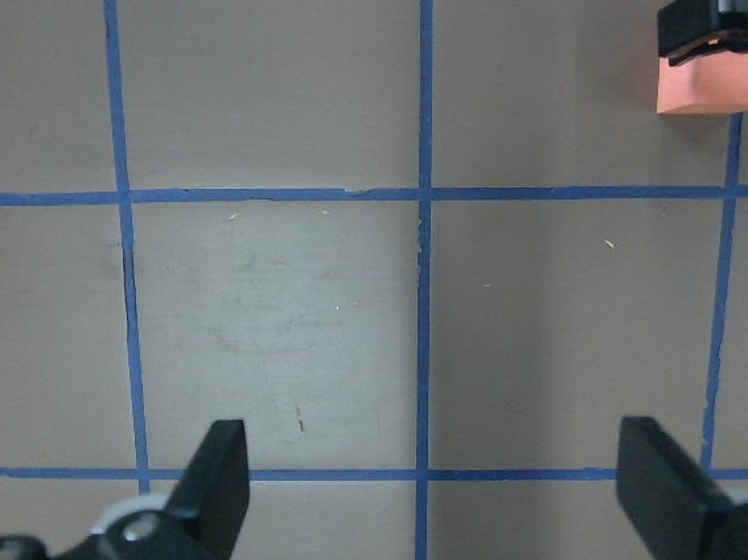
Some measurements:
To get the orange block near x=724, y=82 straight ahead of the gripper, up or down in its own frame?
It's up in the gripper's frame.
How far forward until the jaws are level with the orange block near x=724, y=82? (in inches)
Around 11.4 inches to go.
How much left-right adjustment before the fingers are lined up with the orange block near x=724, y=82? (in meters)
0.209 meters right.
